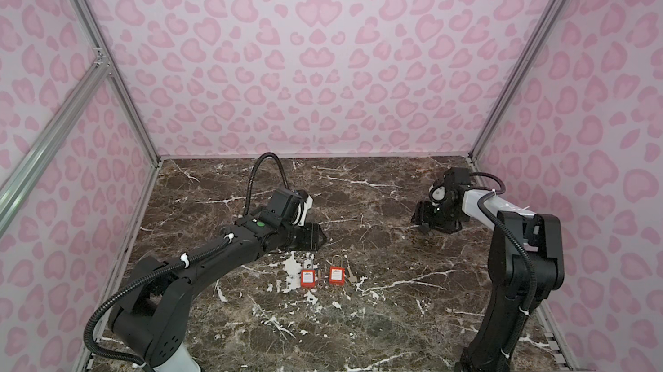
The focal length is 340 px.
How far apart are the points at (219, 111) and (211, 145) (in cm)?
16.2
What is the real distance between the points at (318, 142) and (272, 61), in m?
0.349
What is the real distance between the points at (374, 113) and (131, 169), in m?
0.841
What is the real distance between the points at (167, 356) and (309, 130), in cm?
86.0
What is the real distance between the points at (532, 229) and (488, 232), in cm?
47.3
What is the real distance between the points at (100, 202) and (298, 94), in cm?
66.8
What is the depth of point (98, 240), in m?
0.949
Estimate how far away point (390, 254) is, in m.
0.976
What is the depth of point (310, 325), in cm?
85.3
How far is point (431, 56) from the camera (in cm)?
98.5
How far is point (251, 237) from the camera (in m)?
0.610
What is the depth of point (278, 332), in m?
0.842
